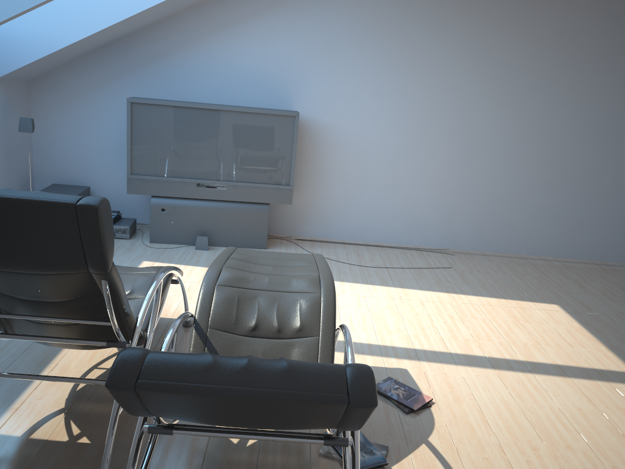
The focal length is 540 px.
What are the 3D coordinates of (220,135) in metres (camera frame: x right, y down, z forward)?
(-0.93, -1.00, 5.44)

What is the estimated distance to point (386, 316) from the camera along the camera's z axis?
433 centimetres

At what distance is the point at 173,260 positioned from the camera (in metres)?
5.16

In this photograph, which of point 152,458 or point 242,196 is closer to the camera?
point 152,458

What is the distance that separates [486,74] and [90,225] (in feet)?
16.2

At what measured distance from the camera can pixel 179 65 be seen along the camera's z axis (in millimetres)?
5698

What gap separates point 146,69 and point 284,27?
4.99ft

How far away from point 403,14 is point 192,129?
2.47 meters

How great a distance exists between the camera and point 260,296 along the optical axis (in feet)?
9.34

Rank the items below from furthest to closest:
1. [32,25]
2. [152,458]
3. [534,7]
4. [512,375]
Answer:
[534,7], [32,25], [512,375], [152,458]

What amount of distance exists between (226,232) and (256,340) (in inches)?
122

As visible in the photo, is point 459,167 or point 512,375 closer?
point 512,375

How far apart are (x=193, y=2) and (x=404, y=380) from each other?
166 inches

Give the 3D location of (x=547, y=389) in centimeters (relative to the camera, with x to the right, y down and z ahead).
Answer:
(149, 98, 343)

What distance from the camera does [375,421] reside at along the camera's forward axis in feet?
9.63

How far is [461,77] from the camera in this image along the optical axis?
5775 mm

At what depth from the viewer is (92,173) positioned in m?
5.99

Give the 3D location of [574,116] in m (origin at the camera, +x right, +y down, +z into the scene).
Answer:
(2.85, -1.28, 5.90)

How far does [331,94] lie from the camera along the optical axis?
5.80m

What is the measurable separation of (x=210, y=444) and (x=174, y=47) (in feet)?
14.3

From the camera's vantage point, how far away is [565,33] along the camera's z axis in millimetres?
5673

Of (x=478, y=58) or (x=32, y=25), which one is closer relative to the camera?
(x=32, y=25)

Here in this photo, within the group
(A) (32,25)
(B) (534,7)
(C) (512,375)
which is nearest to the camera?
(C) (512,375)
